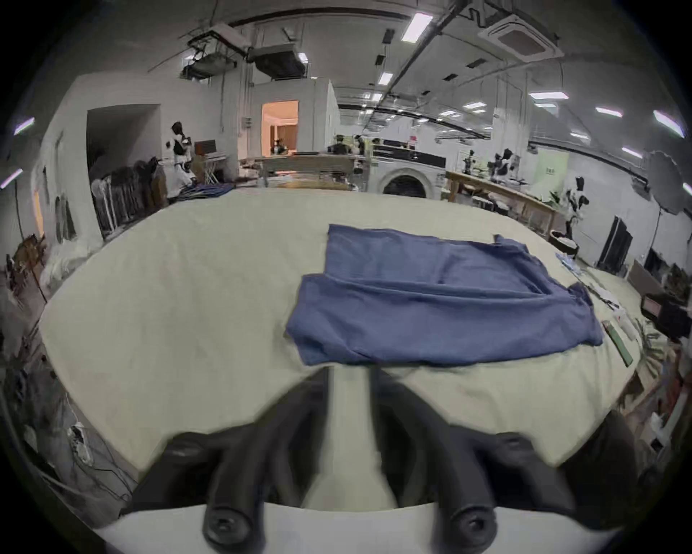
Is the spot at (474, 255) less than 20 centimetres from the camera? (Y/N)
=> N
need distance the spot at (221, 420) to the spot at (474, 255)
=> 54.3 centimetres
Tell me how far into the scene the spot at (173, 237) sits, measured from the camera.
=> 41.6 centimetres
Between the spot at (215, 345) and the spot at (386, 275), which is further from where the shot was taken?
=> the spot at (386, 275)
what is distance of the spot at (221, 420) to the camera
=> 13.0 centimetres
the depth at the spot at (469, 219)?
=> 78.3 centimetres
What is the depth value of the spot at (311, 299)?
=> 27.1 centimetres
